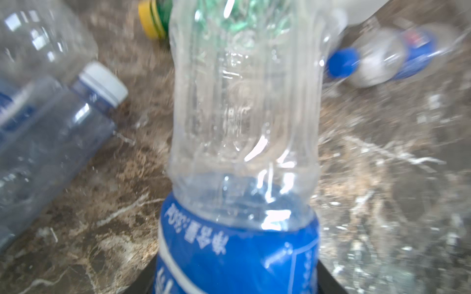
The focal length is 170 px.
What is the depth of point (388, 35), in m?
0.194
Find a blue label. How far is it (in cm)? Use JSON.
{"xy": [417, 39], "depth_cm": 19.3}
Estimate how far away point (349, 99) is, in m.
0.232
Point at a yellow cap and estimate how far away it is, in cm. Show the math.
Location: (151, 22)
Edges: (141, 23), (159, 17)
Size in pixels = √((159 − 141)² + (23 − 17)²) = 19 px
Actual size ≈ 1.9 cm
Depth = focal length × actual size / size in pixels = 170 × 1.9 / 19 = 17.0 cm
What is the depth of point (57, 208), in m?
0.145
